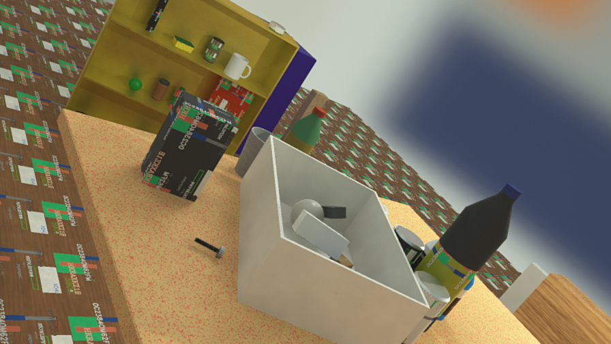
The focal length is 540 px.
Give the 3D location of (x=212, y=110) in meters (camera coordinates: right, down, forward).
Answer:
(-0.152, -0.100, 0.881)

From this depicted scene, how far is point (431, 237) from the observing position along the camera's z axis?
151.7 cm

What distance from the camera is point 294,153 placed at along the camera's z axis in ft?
3.550

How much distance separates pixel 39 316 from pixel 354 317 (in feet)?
4.220

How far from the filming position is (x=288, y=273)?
0.750 metres

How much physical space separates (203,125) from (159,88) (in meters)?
2.035

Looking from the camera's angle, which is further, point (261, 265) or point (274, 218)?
point (274, 218)

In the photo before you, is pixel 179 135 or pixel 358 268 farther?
pixel 358 268

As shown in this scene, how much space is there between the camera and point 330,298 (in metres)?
0.776

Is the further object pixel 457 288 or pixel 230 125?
pixel 457 288

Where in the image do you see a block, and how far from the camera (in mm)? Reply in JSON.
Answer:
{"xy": [334, 211], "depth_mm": 1012}

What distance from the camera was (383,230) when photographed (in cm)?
102.6

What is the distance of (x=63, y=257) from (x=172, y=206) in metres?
1.287

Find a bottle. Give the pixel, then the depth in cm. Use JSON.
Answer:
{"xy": [470, 241], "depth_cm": 92.8}

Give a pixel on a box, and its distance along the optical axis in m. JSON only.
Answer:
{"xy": [188, 147], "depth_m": 0.870}

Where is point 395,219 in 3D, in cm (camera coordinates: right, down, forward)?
(24.6, 12.9, 146.8)

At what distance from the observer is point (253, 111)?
2920mm

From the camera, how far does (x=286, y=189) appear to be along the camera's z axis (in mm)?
1115

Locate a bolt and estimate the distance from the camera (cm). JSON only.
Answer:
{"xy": [211, 248], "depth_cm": 81.8}

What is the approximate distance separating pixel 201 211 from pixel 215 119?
6.50 inches

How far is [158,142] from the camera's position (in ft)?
2.901
